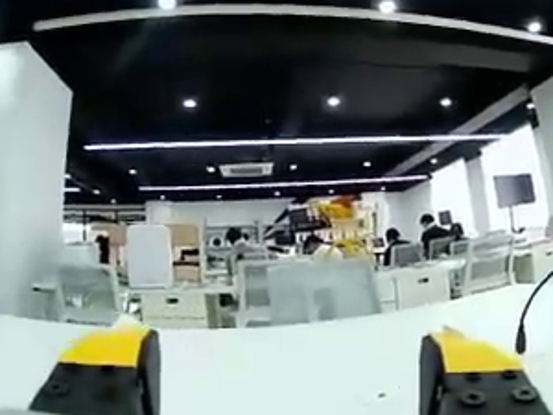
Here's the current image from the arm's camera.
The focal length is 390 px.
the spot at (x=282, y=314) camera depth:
1520 mm
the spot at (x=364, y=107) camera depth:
5008 mm
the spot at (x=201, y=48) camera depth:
3370 mm
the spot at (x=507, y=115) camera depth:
5173 mm
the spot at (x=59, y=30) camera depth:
2783 mm
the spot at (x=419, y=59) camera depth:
3626 mm
